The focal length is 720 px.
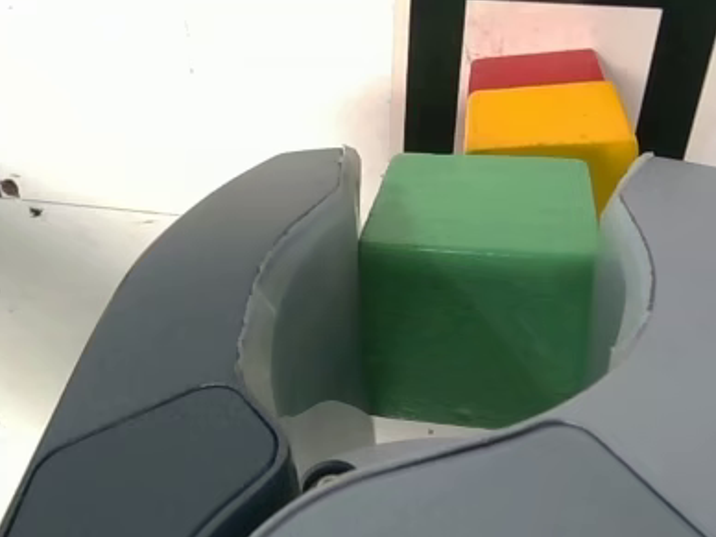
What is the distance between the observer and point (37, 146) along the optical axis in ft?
0.932

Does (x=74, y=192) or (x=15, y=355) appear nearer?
(x=74, y=192)

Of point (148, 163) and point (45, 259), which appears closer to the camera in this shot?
point (148, 163)

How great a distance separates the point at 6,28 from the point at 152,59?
0.056m

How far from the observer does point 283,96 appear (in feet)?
0.840

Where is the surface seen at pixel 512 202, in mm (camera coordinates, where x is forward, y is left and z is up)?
(129, -28, 12)

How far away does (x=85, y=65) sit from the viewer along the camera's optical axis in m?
0.261

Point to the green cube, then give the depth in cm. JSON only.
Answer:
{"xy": [478, 288], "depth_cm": 11.9}

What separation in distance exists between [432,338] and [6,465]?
36.4cm

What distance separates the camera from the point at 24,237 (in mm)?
311

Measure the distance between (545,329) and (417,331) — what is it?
2.1cm

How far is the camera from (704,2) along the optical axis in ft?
0.711

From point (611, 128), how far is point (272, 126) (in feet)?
0.436

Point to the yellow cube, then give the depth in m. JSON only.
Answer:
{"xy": [554, 124], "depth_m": 0.175}

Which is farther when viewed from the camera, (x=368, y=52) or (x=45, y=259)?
(x=45, y=259)

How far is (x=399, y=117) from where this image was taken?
254 millimetres

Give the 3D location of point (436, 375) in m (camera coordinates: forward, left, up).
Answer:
(0.129, -0.014, -0.019)

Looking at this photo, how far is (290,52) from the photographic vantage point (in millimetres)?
246

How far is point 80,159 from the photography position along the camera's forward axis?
284 millimetres

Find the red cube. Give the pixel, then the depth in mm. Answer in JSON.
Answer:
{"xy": [532, 71], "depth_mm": 216}
